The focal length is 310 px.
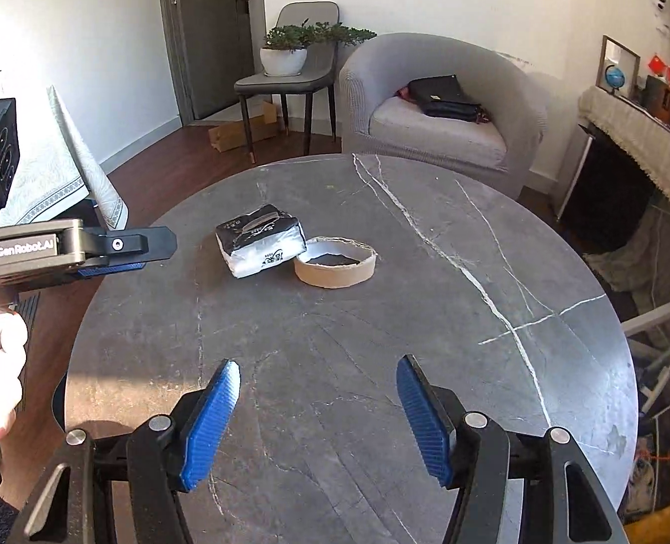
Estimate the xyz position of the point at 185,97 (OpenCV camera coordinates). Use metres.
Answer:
(-1.129, -1.367, 1.887)

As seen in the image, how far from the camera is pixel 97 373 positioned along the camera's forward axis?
0.163 m

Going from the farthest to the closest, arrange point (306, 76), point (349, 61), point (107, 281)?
point (306, 76), point (349, 61), point (107, 281)

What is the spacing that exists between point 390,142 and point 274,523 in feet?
3.446

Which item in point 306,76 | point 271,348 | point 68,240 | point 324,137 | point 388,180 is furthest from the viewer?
point 324,137

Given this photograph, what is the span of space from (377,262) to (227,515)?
20.5cm

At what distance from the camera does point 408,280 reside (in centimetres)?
23.1

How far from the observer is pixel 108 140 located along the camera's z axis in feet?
4.885

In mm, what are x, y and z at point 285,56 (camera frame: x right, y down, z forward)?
(-203, -961, 1106)

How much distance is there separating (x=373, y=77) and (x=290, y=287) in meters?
0.965

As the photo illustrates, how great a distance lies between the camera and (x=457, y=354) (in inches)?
7.33

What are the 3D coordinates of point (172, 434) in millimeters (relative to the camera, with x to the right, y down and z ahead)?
(-44, 44, 66)

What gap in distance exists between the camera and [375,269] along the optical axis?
0.779 feet

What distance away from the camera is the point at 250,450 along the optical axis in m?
0.142

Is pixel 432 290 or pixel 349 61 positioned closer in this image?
pixel 432 290

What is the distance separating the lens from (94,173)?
50.3 centimetres

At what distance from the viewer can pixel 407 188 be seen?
0.323m

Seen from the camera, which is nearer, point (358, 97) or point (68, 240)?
point (68, 240)

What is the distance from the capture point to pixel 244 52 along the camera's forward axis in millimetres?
2152

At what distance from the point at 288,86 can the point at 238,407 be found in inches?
50.43

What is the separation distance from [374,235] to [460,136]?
838 mm

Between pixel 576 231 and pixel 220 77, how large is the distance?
8.951 feet
